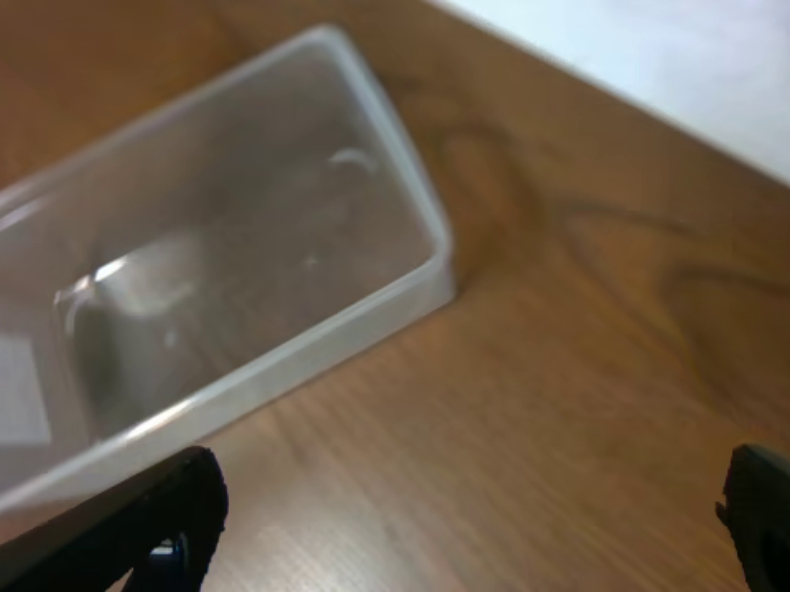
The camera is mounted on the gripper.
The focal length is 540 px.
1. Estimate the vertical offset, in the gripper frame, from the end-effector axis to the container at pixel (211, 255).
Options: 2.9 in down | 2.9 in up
2.9 in down
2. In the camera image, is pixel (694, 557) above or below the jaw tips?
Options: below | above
below
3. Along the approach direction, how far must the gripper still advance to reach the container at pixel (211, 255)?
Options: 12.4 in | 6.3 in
12.4 in
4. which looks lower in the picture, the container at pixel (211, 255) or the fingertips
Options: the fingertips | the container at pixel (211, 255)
the fingertips
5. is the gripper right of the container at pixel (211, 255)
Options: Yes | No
Yes
